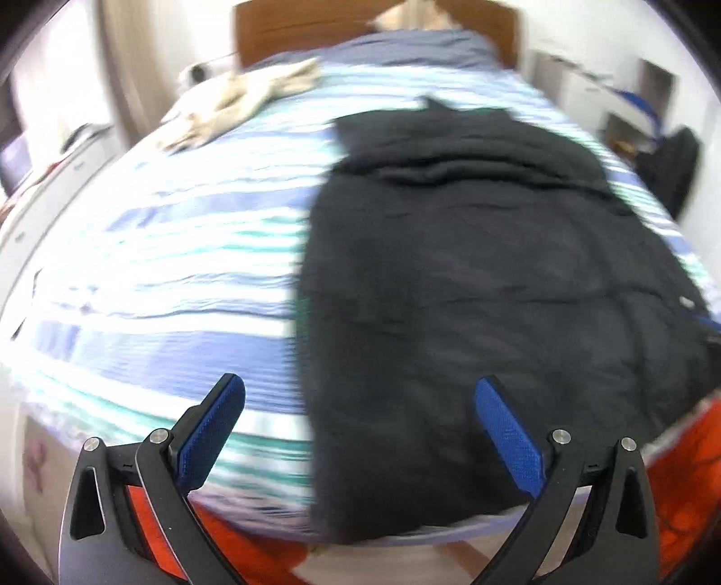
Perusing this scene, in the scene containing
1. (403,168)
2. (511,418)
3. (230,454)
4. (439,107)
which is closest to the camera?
(511,418)

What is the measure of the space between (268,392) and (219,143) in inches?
20.16

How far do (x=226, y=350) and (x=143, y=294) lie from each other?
0.14m

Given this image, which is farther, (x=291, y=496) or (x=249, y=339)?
(x=249, y=339)

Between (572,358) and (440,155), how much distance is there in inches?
9.71

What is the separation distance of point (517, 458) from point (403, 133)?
370 millimetres

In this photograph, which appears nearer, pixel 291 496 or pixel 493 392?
pixel 493 392

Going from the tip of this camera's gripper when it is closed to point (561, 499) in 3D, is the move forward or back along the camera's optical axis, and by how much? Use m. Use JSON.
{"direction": "back", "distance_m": 0.092}

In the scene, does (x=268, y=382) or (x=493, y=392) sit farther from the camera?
(x=268, y=382)

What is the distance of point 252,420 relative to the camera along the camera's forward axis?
16.1 centimetres

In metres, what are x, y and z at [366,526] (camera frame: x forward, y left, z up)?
(0.116, -0.004, -0.119)

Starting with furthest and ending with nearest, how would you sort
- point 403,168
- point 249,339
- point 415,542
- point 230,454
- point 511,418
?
point 403,168, point 249,339, point 230,454, point 415,542, point 511,418

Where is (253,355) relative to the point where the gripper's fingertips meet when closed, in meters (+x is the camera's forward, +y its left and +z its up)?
(0.058, 0.075, -0.001)

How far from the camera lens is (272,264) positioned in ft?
0.79

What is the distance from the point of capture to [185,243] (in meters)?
0.26

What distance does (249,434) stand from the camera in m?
0.15

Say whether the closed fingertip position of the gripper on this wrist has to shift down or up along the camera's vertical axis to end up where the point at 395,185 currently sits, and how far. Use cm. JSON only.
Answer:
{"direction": "up", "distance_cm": 15.5}

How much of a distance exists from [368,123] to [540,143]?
0.822ft

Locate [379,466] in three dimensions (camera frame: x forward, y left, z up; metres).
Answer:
(0.127, -0.010, -0.083)

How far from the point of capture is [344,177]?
10.63 inches

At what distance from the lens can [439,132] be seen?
0.30 metres

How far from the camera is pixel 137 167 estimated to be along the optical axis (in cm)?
44.6

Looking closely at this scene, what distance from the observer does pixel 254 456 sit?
147mm

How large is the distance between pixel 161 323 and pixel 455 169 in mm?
329

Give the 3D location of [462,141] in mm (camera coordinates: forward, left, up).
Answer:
(286, -127, 202)

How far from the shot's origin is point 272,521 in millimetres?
123

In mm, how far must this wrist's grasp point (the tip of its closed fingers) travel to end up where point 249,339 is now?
104
